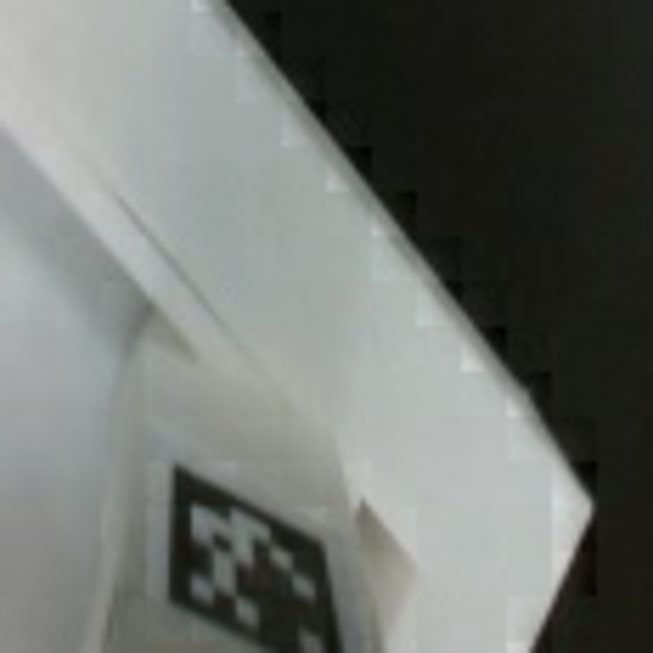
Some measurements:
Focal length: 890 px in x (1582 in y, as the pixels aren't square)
Operator: So how far is the spot at 441,98 from the spot at 402,458 in m? Answer in a sentence.
Robot: The Euclidean distance from the spot at 441,98 to the spot at 402,458 measures 0.041 metres.
Operator: The spot at 402,458 closer than the spot at 447,137? (yes/no)
Robot: Yes
Operator: I'm wondering how far the spot at 104,357 is from the spot at 447,137. (Unit: m) Answer in a sentence.
Robot: Going straight from the spot at 447,137 to the spot at 104,357 covers 0.064 metres.
Operator: Is the spot at 633,306 at less than 0.29 metres from the camera? (yes/no)
Robot: Yes
Operator: Length of the straight line joining the spot at 70,182 and the spot at 633,306 in m? Answer in a sentence.
Robot: The spot at 633,306 lies at a distance from the spot at 70,182 of about 0.104 metres.
Operator: So is the spot at 70,182 further from the camera than 0.23 metres, would you say? (yes/no)
Robot: No
Operator: What's the depth of the spot at 104,357 in this frame in m? Answer in a sentence.
Robot: The spot at 104,357 has a depth from the camera of 0.154 metres.
Operator: How far off is the spot at 441,98 from whoever took this picture in m? Answer in a sentence.
Robot: From the viewpoint of this photo, the spot at 441,98 is 0.157 metres away.
